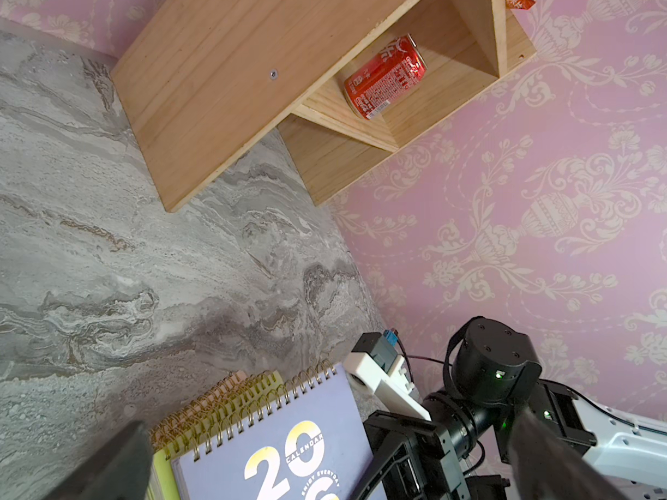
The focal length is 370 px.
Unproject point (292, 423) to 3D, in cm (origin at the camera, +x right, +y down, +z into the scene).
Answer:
(-3.3, 13.1, 30.6)

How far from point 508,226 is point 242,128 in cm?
60.4

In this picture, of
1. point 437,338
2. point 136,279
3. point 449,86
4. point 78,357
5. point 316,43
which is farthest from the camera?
point 437,338

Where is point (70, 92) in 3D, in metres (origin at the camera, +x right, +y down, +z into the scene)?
(-0.304, -0.171, 0.413)

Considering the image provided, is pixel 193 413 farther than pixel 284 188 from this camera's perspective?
No

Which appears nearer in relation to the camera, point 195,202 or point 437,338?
point 195,202

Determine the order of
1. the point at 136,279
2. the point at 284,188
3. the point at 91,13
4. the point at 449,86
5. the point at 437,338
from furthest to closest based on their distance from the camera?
the point at 437,338
the point at 284,188
the point at 449,86
the point at 91,13
the point at 136,279

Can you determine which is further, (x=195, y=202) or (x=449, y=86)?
(x=449, y=86)

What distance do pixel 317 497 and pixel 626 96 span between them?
792 mm

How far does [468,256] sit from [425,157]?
0.752ft

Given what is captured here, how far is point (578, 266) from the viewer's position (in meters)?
0.723

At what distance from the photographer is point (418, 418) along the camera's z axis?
35.9cm

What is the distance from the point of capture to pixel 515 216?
0.761m

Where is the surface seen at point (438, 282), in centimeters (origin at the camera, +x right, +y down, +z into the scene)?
(24.0, 6.7, 84.4)

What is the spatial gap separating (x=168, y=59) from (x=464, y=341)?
44.7 cm

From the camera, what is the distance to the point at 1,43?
0.369 m

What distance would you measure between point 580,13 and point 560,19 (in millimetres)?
32

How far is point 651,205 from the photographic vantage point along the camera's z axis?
661 millimetres

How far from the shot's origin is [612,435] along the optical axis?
383 mm

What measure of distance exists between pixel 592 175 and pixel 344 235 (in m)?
0.532

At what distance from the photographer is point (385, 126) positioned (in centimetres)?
68.6

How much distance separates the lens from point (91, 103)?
1.413ft

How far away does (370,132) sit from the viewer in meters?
0.570
